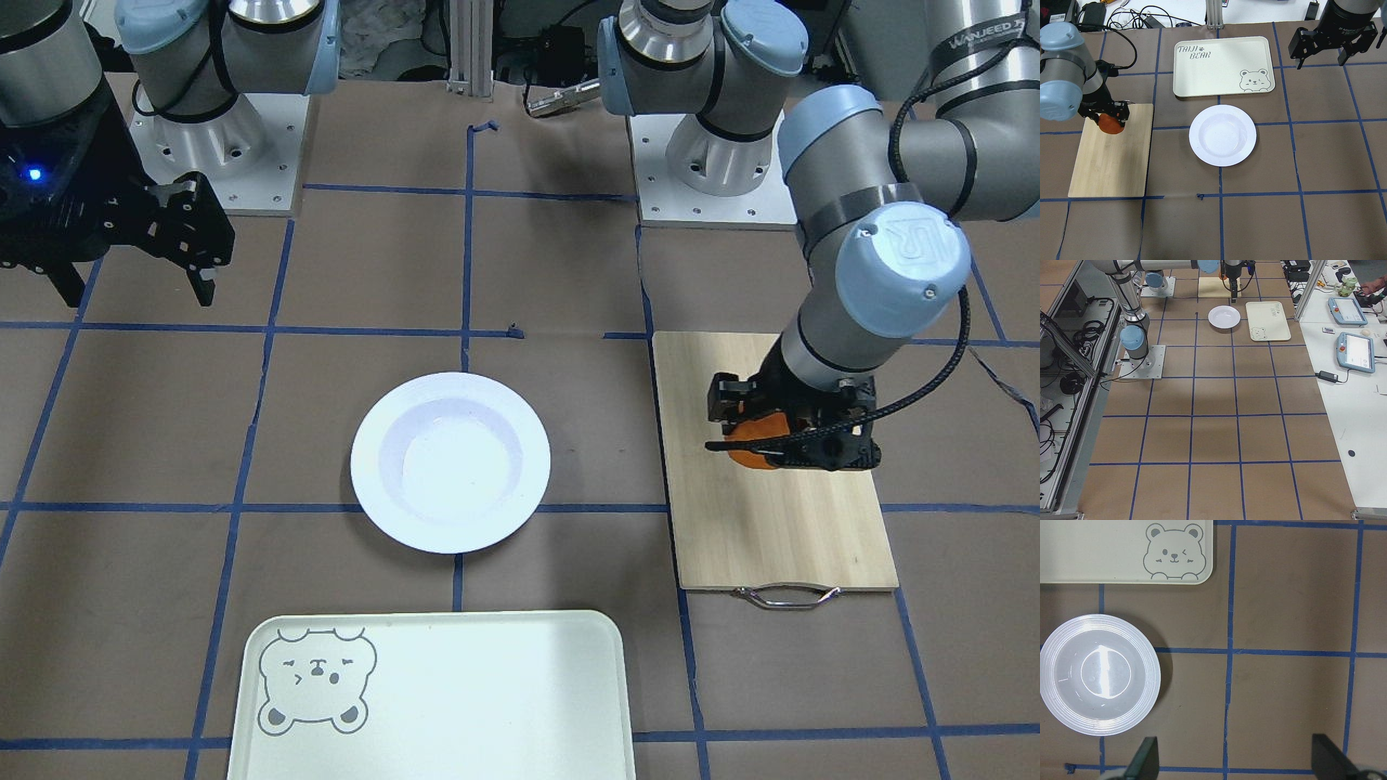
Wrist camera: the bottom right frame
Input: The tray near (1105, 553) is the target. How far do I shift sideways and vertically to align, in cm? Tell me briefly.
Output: 21.6cm left and 20.2cm up in the gripper frame.
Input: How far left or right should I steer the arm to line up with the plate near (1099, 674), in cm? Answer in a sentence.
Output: It comes to 23.4cm left.
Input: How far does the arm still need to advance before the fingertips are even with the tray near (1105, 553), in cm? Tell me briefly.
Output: 33.0cm.
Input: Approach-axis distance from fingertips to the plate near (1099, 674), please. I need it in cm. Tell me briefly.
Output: Still 32.3cm.
